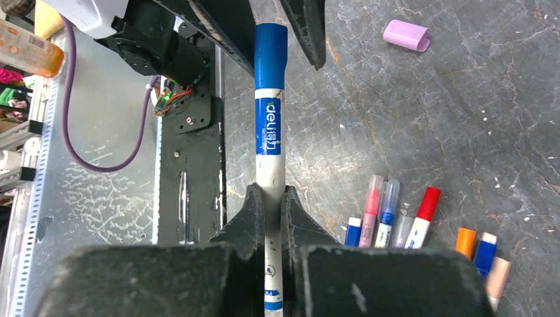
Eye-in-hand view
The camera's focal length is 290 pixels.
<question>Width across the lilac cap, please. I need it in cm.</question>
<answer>around 2.4 centimetres</answer>
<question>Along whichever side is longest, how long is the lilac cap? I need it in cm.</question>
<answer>around 4.7 centimetres</answer>
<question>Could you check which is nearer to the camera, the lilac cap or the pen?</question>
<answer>the pen</answer>
